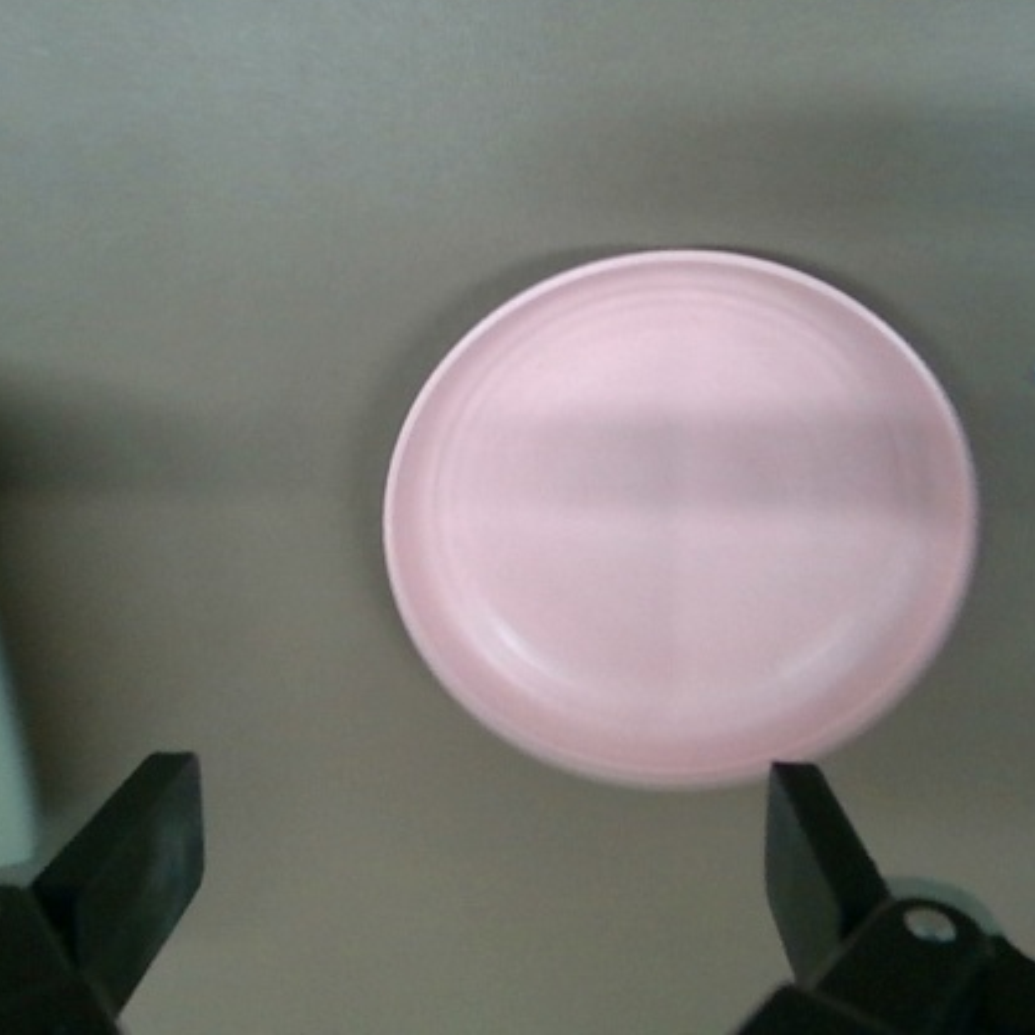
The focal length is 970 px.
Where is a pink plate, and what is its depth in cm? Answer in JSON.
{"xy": [683, 515], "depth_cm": 35.0}
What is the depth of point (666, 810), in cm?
40.0
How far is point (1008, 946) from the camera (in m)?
0.107
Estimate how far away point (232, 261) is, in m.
0.328
